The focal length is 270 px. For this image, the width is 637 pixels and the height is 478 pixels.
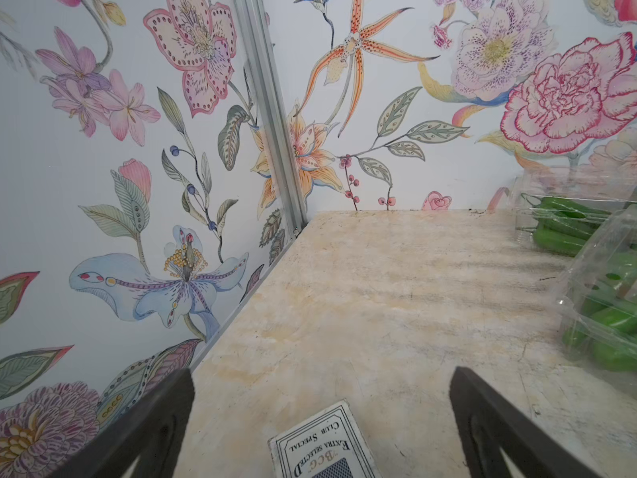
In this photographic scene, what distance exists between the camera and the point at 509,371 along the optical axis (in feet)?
0.736

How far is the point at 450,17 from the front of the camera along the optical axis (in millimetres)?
354

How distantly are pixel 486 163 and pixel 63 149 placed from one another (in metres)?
0.524

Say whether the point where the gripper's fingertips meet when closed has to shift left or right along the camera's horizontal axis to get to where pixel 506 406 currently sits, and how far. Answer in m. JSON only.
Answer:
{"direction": "right", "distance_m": 0.050}

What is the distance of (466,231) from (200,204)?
1.290ft

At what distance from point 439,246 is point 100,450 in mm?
400

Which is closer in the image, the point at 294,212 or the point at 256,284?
the point at 256,284

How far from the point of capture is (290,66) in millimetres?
458

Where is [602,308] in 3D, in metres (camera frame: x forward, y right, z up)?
(0.218, 0.235, -0.053)

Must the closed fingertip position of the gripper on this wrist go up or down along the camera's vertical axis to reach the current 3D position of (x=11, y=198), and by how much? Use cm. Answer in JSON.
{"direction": "up", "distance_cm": 7.8}

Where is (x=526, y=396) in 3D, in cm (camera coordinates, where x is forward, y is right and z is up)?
(20.6, 16.1, -11.4)

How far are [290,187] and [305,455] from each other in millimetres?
428

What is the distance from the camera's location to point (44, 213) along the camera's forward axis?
0.228 metres

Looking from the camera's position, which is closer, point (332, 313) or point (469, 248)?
point (332, 313)

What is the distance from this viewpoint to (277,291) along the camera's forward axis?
1.218 feet

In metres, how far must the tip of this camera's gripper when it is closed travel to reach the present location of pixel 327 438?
0.126

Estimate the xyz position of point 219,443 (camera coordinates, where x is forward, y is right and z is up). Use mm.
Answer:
(223, -80, -155)

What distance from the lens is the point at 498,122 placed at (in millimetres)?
388

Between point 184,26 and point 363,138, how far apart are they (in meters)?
0.295

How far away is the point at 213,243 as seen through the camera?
1.297 feet

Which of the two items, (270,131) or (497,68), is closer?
(497,68)

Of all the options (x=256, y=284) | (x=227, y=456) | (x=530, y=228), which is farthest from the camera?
(x=256, y=284)

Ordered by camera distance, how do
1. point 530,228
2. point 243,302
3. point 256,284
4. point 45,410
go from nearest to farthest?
1. point 45,410
2. point 530,228
3. point 243,302
4. point 256,284

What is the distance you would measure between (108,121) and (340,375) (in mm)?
321

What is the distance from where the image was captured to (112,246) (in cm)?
27.5

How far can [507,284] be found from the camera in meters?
0.304

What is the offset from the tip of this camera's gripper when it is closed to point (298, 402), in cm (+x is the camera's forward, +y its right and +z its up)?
(14.0, -1.9, -8.5)
